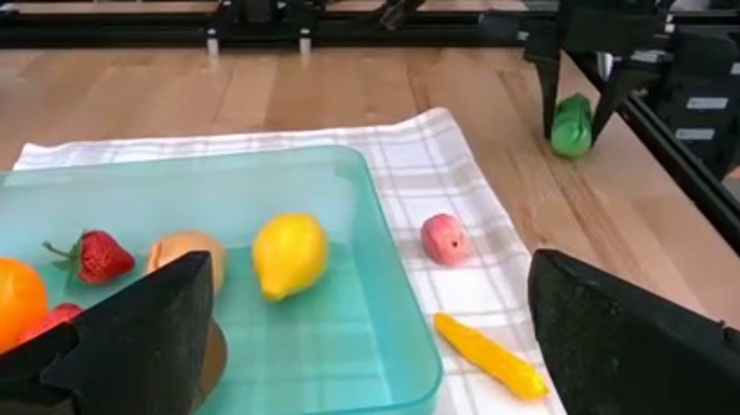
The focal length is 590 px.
Q1. how much sideways and how much vertical for the gripper to target the tupperware @ [287, 368]
(a) right: 0.023 meters, then down: 0.140 meters (b) right: 0.023 meters, then up: 0.140 meters (c) left: 0.023 meters, then up: 0.140 meters (d) left: 0.023 meters, then down: 0.140 meters
A1. d

Q2. How far into the scene is the tupperware @ [287, 368], counting from the camera?
(a) 0.306 meters (b) 0.660 meters (c) 0.142 meters (d) 1.421 meters
A2. a

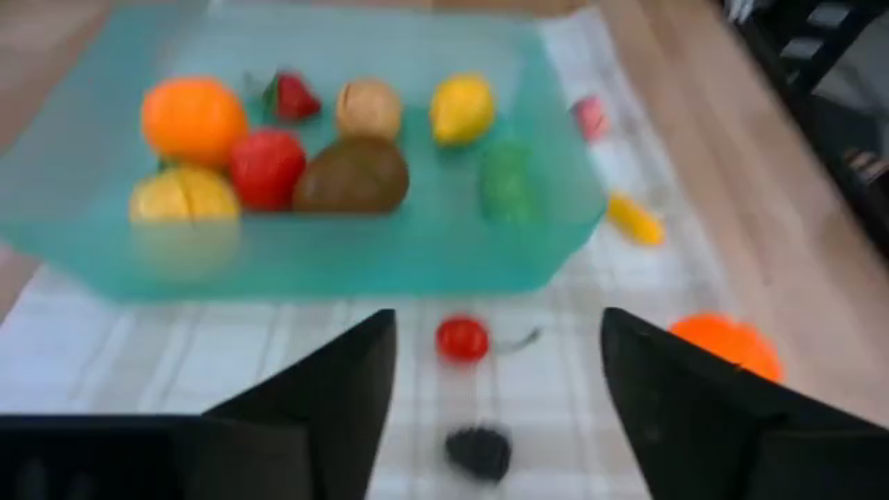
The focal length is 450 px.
Q3. how much sideways and how much vertical for the gripper to target the red cherry
(a) left: 0.004 meters, then down: 0.052 meters (b) left: 0.004 meters, then up: 0.052 meters
A3. a

Q4. How far into the scene is the dark berry, counting from the camera?
(a) 0.121 meters (b) 0.182 meters
A4. b

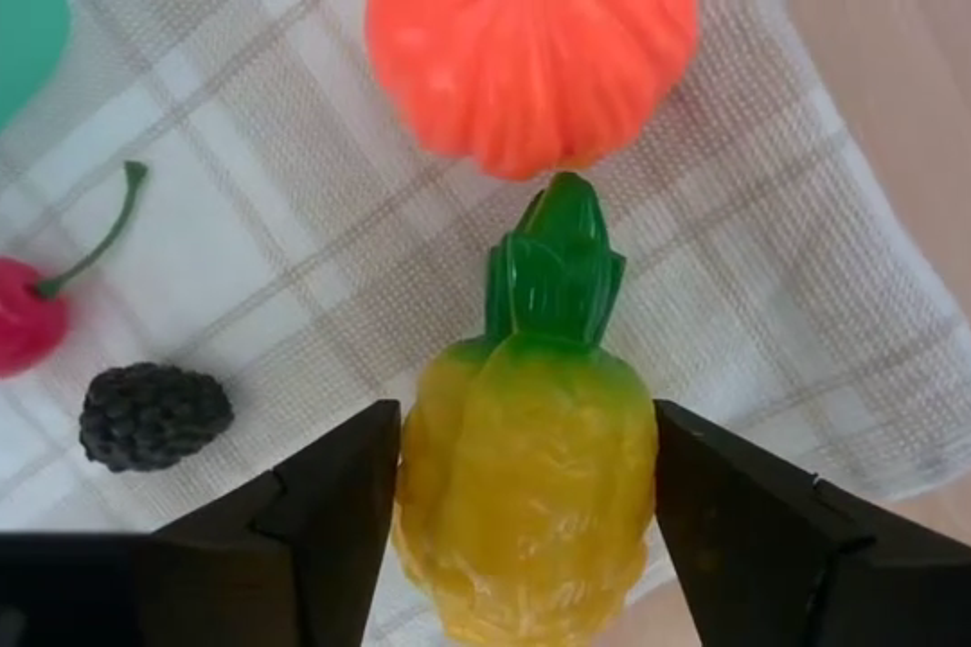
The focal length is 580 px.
Q5. how much sideways and how much vertical for the gripper to target the green crown
(a) right: 0.003 meters, then down: 0.033 meters (b) right: 0.003 meters, then up: 0.033 meters
A5. b

Q6. How far into the scene is the orange pumpkin, counting from the camera?
(a) 0.165 meters (b) 0.358 meters (c) 0.076 meters (d) 0.777 meters
A6. c

